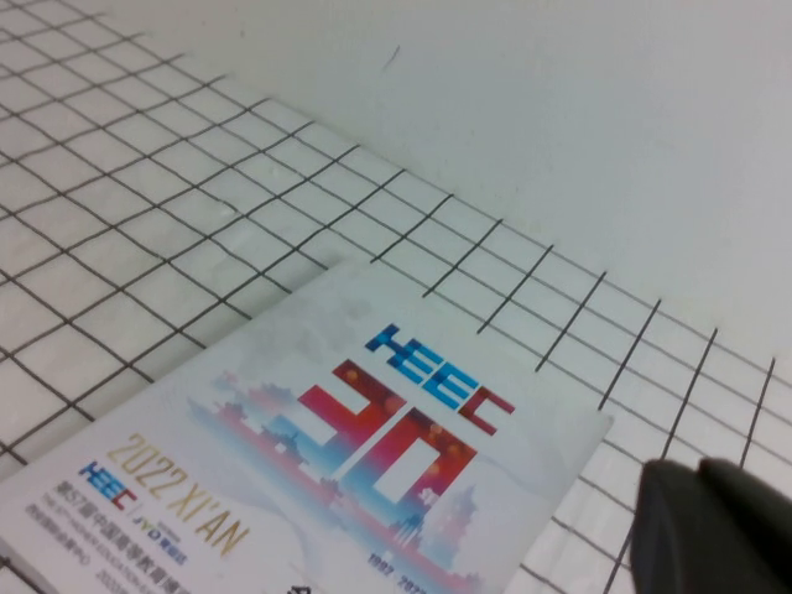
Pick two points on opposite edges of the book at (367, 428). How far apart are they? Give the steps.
Actual size ≈ 30.1 cm
Opposite edges: (86, 428), (606, 428)
Apparent size = 606 − 86 = 520 px
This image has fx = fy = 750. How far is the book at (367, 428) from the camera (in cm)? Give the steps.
Depth = focal length × actual size ÷ apparent size = 750 × 30.1 ÷ 520 = 43.4 cm
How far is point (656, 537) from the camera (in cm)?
10.6
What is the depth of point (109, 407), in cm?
41.0
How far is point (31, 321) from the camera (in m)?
0.44
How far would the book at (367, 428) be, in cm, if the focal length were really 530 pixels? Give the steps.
Depth = focal length × actual size ÷ apparent size = 530 × 30.1 ÷ 520 = 30.7 cm
